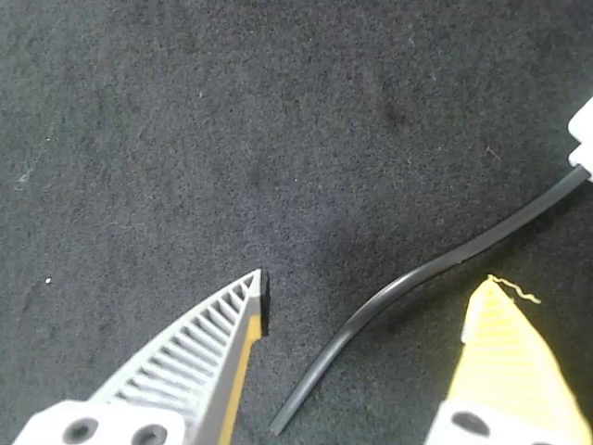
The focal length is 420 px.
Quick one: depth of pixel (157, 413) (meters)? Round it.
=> The camera is 0.07 meters from pixel (157, 413).
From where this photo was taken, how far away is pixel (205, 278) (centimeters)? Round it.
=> Pixel (205, 278) sits about 16 centimeters away.
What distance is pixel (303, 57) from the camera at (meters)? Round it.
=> About 0.16 meters.
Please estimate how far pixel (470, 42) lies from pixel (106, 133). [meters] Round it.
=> Roughly 0.15 meters.
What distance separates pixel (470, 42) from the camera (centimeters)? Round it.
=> Somewhere near 15 centimeters.
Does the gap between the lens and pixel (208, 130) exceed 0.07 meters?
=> yes
